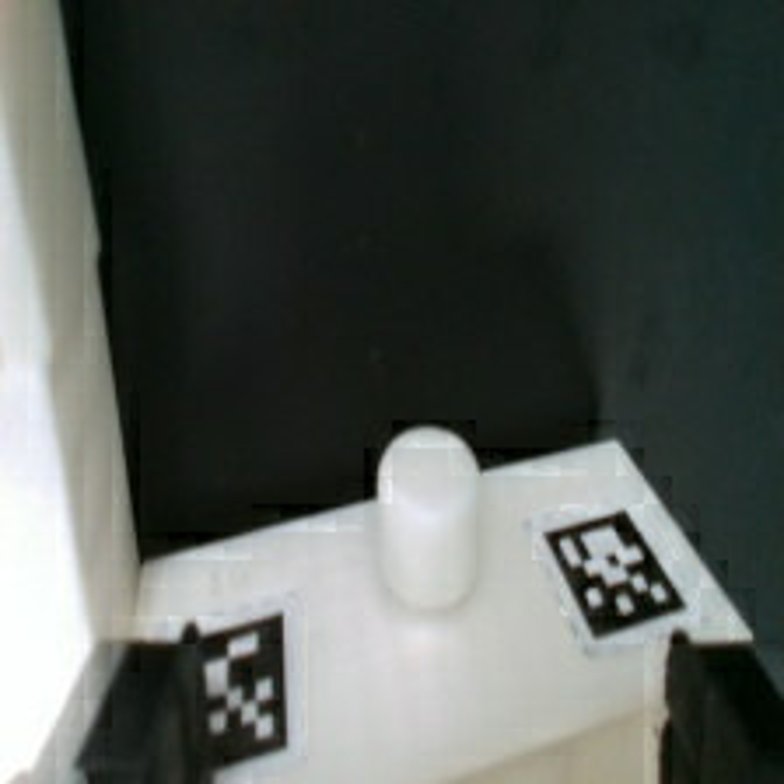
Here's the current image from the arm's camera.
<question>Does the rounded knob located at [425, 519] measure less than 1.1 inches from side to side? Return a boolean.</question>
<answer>true</answer>
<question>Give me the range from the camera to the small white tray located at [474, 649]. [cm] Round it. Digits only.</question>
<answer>9</answer>
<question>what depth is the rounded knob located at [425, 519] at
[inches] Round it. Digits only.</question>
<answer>4</answer>
